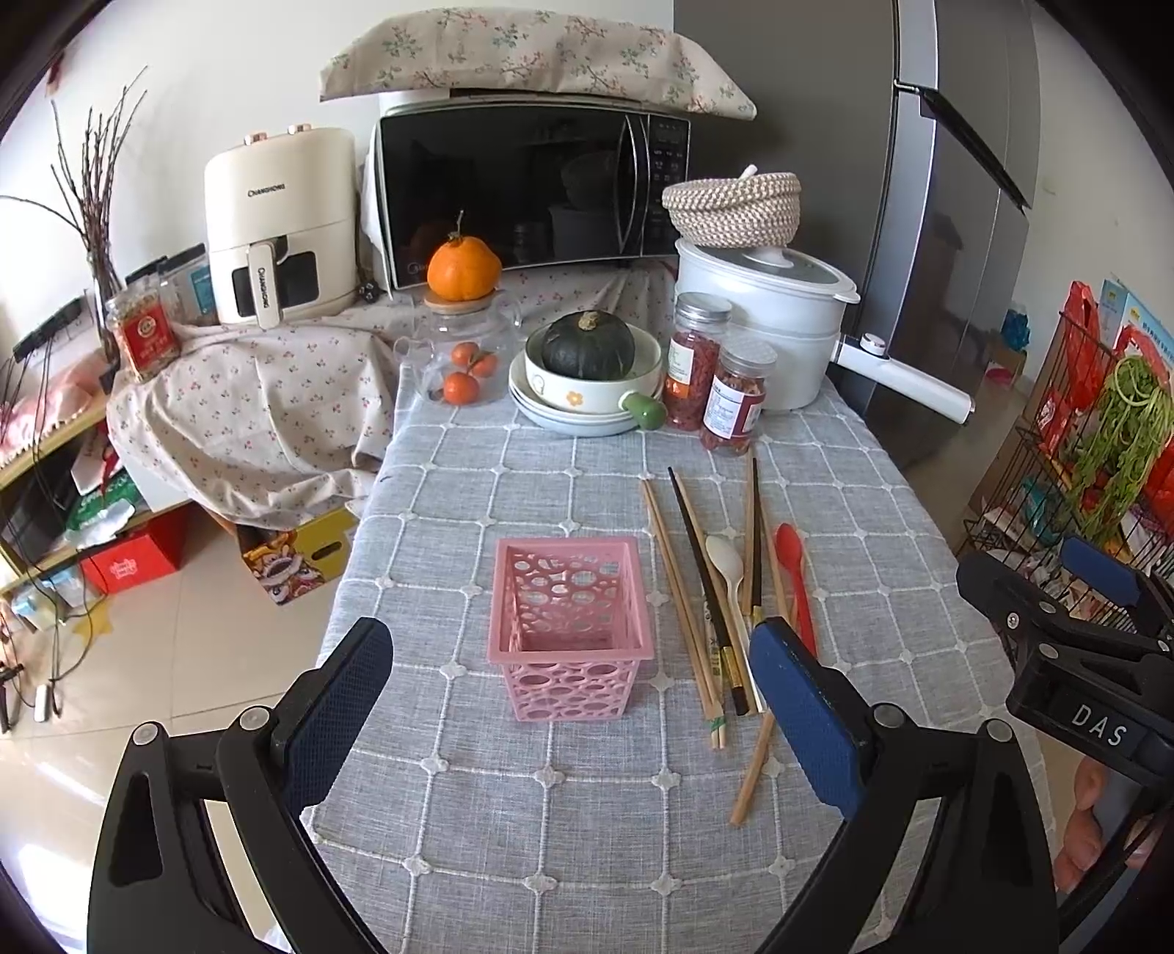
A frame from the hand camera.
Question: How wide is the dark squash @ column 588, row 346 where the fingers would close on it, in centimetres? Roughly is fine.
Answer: 10

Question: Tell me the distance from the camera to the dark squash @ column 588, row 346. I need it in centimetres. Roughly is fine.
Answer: 44

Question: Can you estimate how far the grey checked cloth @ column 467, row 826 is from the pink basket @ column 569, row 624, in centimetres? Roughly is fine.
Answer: 15

